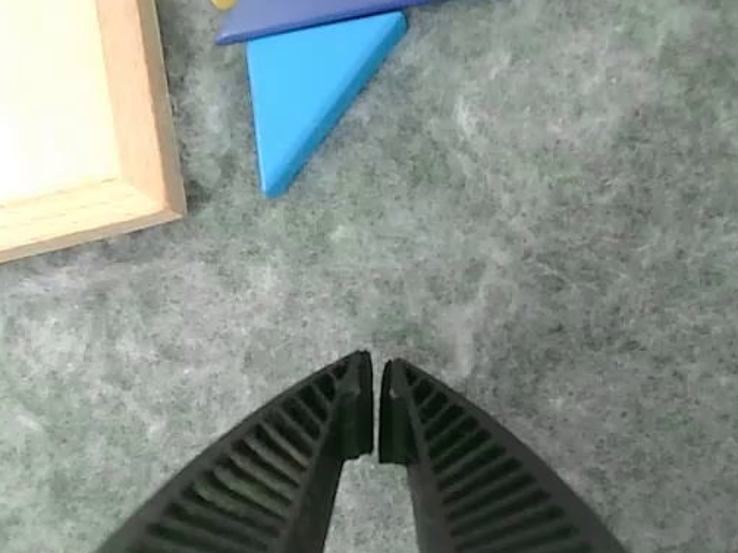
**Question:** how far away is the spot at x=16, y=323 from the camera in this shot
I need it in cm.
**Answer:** about 15.2 cm

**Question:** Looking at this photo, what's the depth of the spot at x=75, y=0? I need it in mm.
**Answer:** about 152 mm

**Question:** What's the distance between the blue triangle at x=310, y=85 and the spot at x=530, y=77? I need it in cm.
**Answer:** about 4.7 cm

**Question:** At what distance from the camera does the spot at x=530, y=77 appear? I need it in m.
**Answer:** about 0.138 m

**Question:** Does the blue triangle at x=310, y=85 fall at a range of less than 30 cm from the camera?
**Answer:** yes

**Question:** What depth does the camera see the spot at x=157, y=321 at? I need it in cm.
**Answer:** about 15.1 cm

